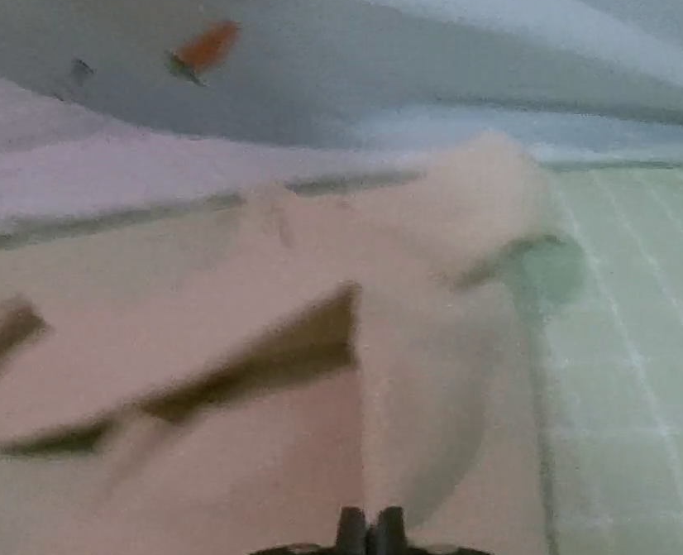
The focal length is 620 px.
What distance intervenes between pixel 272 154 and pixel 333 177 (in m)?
0.055

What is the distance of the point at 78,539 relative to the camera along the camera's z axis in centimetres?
18.7

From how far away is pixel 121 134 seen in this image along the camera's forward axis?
1.572ft

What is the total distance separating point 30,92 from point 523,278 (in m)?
0.423

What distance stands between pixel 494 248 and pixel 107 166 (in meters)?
0.331

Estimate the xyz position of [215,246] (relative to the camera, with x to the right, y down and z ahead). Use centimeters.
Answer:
(-8.3, -2.2, 40.2)

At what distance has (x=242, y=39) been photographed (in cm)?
43.3

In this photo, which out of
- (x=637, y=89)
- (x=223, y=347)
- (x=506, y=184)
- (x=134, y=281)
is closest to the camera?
(x=223, y=347)

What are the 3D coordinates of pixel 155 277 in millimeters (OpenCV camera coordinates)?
(-117, -2, 377)

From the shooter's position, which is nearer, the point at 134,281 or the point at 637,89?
the point at 134,281

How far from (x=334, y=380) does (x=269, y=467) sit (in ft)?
0.154

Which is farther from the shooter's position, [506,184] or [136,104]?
[136,104]

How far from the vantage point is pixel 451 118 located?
1.510 ft

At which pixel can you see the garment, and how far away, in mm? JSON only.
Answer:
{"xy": [279, 325], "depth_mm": 248}

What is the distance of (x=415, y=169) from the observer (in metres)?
0.457

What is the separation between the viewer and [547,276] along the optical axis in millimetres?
332

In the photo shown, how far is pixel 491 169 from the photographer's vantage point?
30.9cm

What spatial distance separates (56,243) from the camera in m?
0.445
